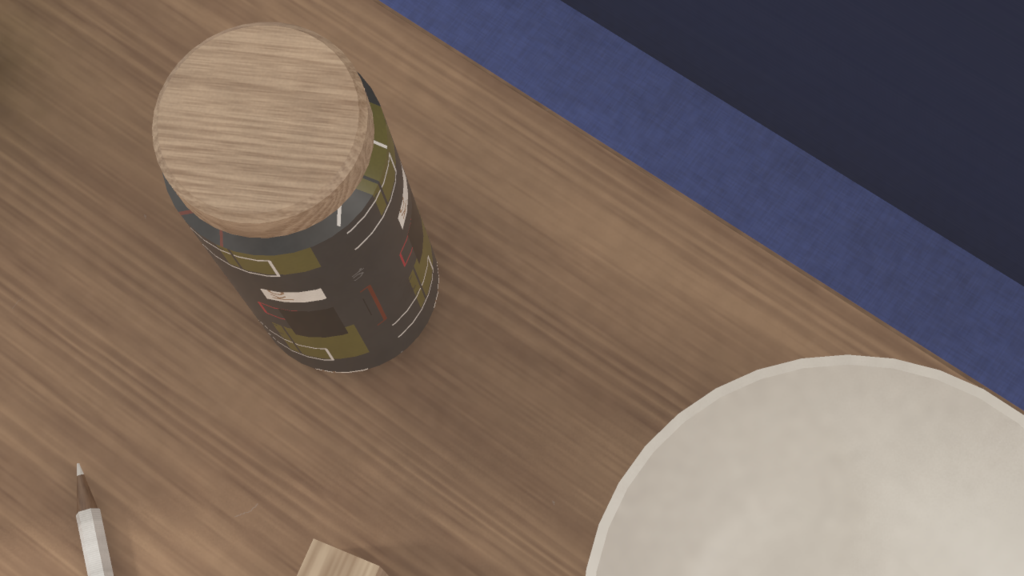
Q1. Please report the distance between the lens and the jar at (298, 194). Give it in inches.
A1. About 17.7 inches.

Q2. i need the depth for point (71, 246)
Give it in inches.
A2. About 23.9 inches.

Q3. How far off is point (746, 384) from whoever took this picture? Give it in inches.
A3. About 20.6 inches.

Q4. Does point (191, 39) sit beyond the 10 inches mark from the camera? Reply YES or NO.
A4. YES.

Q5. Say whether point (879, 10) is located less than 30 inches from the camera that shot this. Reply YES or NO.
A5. NO.

